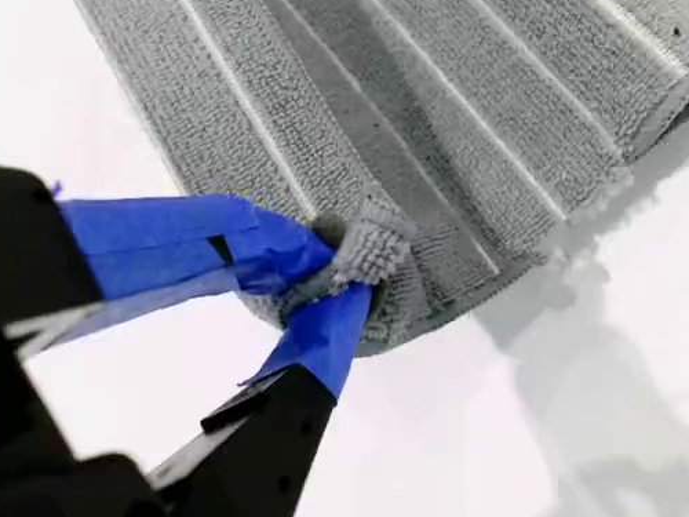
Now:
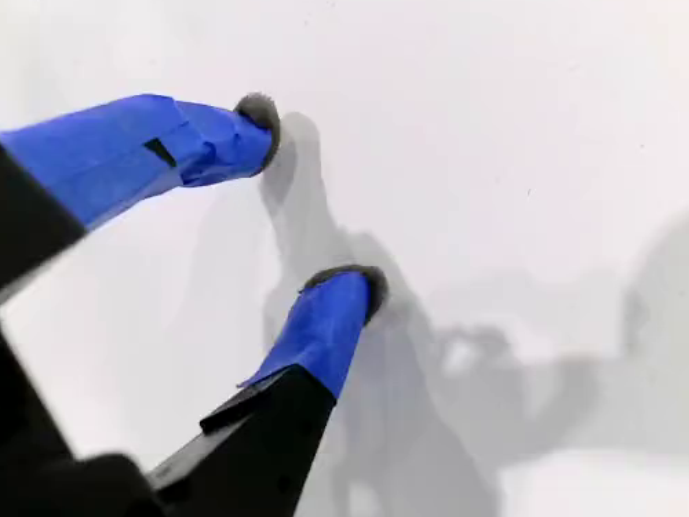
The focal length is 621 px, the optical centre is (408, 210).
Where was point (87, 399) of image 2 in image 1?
out of view
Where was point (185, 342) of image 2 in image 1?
[515, 514]
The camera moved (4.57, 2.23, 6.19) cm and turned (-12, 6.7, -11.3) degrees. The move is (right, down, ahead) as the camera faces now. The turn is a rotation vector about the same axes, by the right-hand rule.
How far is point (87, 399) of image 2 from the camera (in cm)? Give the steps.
Same point in image 1: out of view, so can't triangulate
Depth: about 16.2 cm
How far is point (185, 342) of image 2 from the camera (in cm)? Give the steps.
Same point in image 1: (515, 514)
Lens distortion: small
Without the rotation = (515, 514) rotated by (12, -6.7, 11.3) degrees = (392, 371)
Shift in x = 392 - 185 = 207 px
Pixels from centre = 392 - 408 = -16 px
Depth = (focal length * move right - pixels from centre * move ahead) / shift = (621 * 4.57 - (-16) * 6.19) / 207 = (2837.97 - (-99.04)) / 207 = 2937.01 / 207 = 14.2 cm
